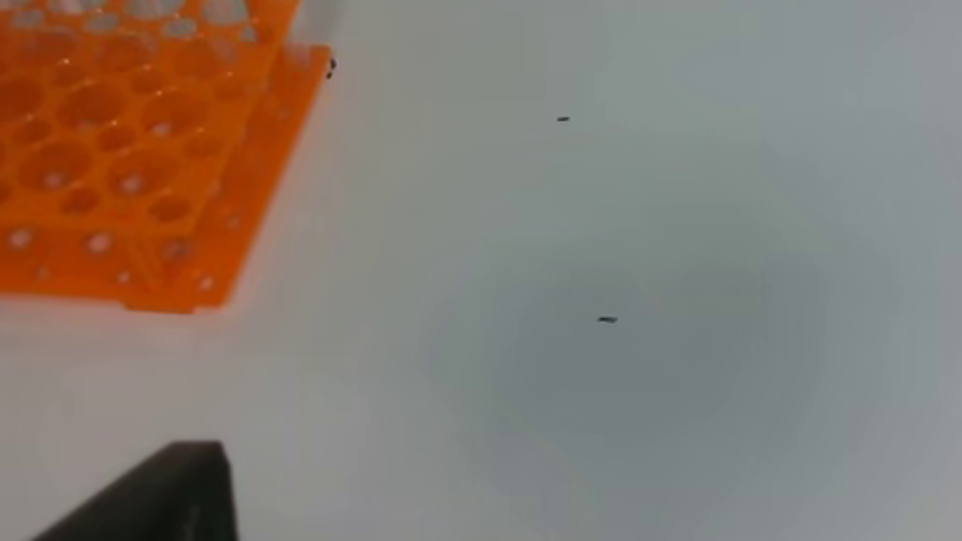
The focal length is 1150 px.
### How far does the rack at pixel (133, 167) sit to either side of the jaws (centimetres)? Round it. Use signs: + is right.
-18

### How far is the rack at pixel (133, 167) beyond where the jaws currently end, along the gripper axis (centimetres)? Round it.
34

